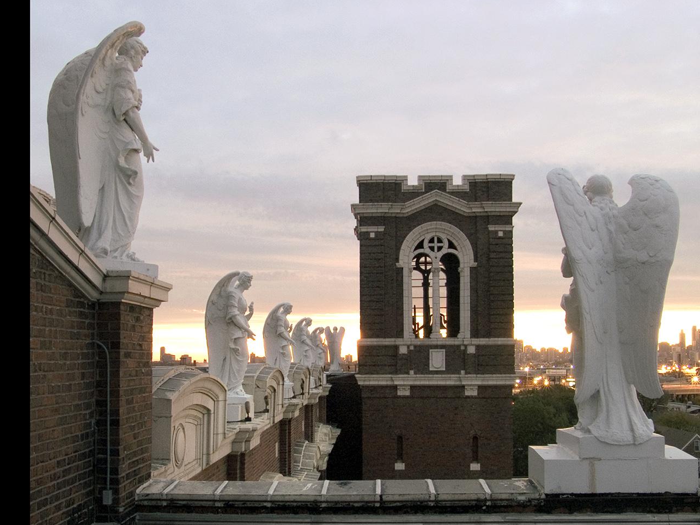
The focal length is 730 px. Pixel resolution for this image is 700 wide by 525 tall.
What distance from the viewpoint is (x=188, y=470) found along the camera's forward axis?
791cm

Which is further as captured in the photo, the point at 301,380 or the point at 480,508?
the point at 301,380

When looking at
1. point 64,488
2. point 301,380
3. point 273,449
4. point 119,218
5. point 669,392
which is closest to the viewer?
point 64,488

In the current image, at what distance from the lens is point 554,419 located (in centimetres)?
4298

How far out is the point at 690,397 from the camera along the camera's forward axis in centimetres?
3976

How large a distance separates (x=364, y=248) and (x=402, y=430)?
6726 mm

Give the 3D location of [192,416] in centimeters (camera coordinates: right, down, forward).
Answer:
(-176, 172, 824)

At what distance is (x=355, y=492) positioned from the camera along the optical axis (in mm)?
5613

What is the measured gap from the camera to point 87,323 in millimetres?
5292

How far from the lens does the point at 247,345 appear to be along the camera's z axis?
1204 cm

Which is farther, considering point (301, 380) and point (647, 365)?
point (301, 380)

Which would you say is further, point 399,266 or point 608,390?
point 399,266

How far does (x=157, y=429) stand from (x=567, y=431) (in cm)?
384

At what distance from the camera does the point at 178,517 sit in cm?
571

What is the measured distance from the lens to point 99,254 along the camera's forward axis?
5545mm

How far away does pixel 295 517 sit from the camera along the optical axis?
18.4ft

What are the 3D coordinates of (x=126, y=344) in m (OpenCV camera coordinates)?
(-1.66, 0.61, 5.53)

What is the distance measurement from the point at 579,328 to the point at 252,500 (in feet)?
9.60

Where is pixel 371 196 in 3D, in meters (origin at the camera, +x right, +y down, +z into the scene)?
(0.81, -2.44, 26.86)

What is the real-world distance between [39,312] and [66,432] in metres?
0.87

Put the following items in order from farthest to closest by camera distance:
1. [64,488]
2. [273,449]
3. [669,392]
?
1. [669,392]
2. [273,449]
3. [64,488]

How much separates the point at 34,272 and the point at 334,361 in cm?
3661

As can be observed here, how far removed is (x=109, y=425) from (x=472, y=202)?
72.4 feet
